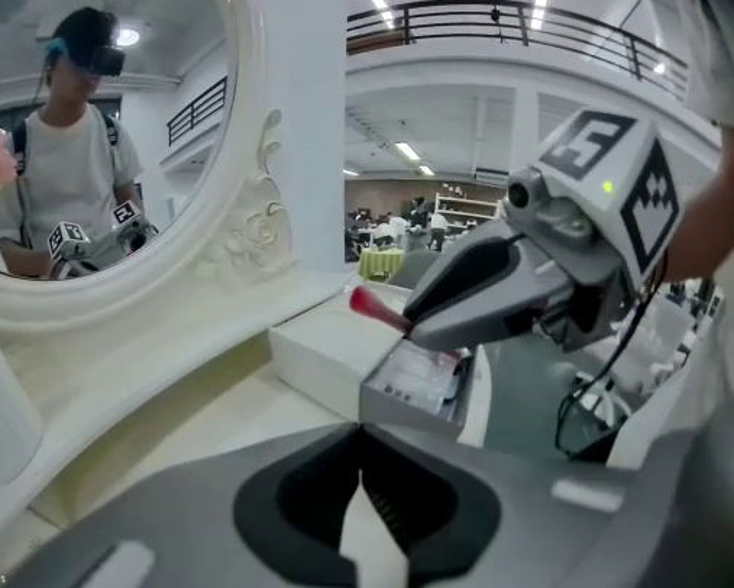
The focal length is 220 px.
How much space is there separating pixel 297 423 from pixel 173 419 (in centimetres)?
16.6

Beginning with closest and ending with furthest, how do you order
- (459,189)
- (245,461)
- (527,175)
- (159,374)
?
(245,461) → (527,175) → (159,374) → (459,189)

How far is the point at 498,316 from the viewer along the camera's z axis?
0.372 ft

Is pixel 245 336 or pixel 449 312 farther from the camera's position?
pixel 245 336

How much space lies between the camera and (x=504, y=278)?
0.119 meters

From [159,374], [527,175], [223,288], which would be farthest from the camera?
[223,288]

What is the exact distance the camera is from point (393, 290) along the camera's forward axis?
426 mm

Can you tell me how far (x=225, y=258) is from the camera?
31.5cm

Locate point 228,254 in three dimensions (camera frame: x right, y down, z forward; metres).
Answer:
(-0.227, -0.070, 0.319)

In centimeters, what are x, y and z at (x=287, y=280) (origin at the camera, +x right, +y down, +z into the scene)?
(-16.4, -3.0, 43.4)

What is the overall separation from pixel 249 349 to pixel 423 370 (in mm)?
272

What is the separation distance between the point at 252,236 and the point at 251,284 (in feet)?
0.287

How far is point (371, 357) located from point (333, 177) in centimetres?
58.6

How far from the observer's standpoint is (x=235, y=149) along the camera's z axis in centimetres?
27.7

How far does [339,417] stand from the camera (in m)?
0.227

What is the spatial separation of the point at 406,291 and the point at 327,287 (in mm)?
148

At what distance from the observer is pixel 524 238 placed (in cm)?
12.8

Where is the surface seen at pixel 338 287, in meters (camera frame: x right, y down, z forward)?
(-0.053, -0.013, 0.400)

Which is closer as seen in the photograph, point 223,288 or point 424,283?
point 424,283

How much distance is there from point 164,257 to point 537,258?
0.378 m

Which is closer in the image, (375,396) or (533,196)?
(533,196)

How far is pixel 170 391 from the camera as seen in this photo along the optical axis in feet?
0.711

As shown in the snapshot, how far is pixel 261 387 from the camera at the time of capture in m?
0.260
